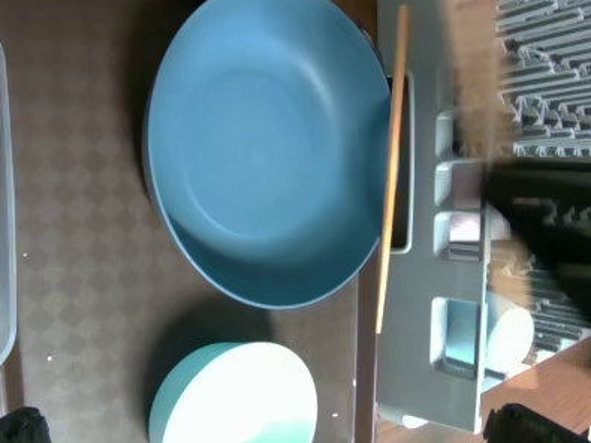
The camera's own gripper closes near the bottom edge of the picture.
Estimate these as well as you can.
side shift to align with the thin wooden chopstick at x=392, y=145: Right 9.2 cm.
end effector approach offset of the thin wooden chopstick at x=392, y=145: 27.9 cm.
